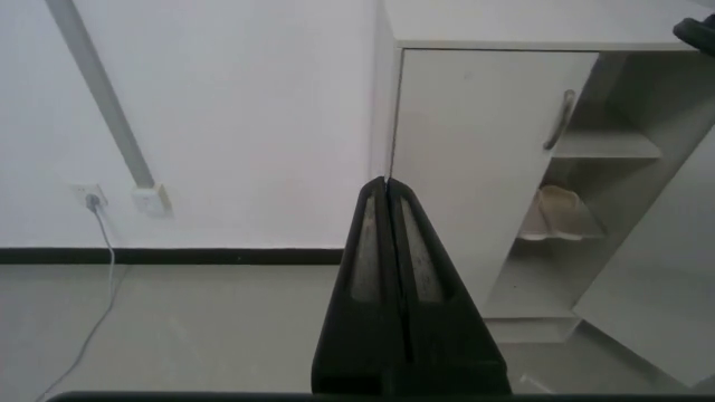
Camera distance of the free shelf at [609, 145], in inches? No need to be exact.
24
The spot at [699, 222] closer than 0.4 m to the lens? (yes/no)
No.
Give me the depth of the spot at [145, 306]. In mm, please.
937
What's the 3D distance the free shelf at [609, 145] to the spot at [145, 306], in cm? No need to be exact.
107
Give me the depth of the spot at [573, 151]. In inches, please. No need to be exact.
23
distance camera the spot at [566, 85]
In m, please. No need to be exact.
0.44
